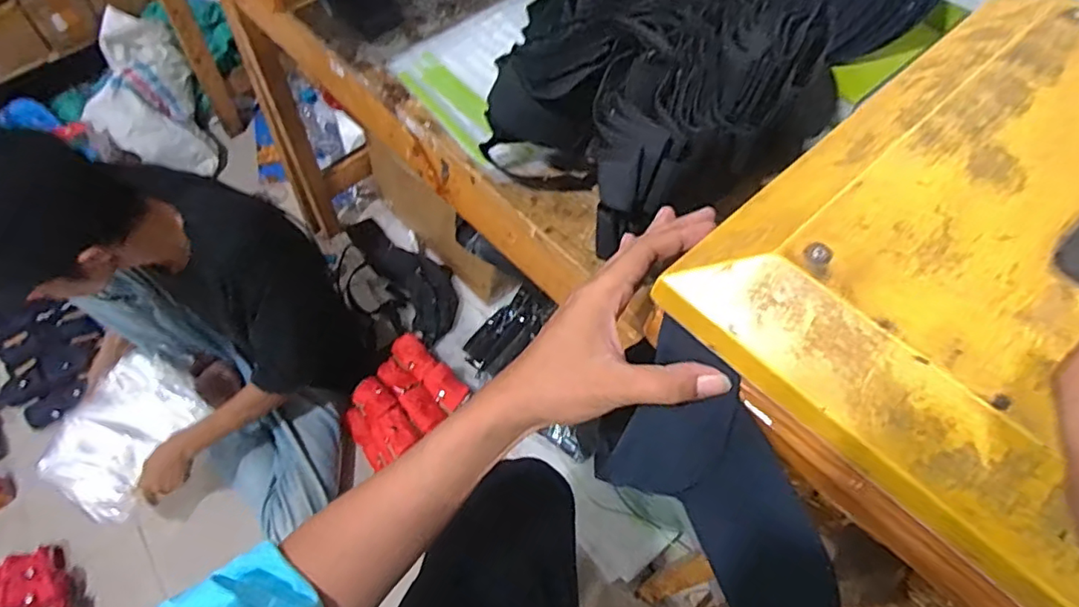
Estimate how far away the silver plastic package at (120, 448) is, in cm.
105.8
